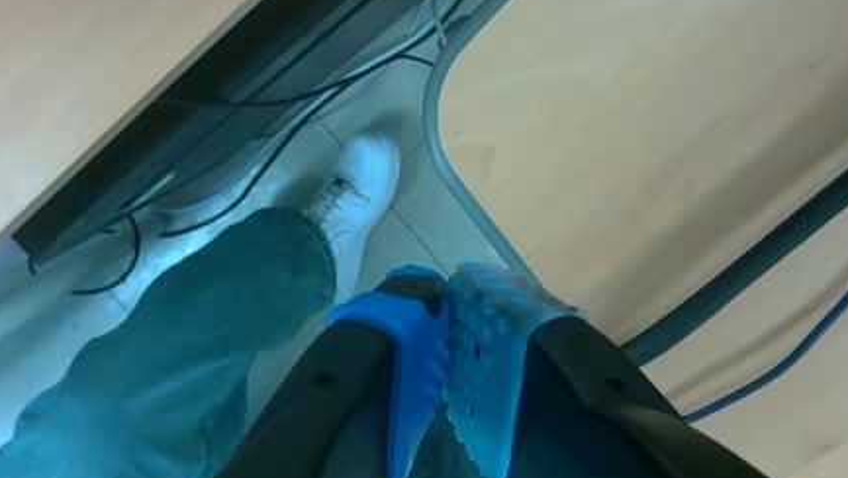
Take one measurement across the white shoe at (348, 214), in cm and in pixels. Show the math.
Physical size ≈ 9.3 cm
Opposite edges: (314, 200), (373, 225)
Size in the image = sqrt((373 - 314)^2 + (225 - 200)^2) = 64 px
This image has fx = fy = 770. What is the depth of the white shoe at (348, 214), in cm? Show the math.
Depth = focal length * physical size / size in the image = 770 * 9.3 / 64 = 111.9 cm
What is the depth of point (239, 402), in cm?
97.7
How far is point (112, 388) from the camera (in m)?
0.752
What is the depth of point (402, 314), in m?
0.110
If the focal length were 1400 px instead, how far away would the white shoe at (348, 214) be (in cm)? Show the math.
Depth = focal length * physical size / size in the image = 1400 * 9.3 / 64 = 203.4 cm
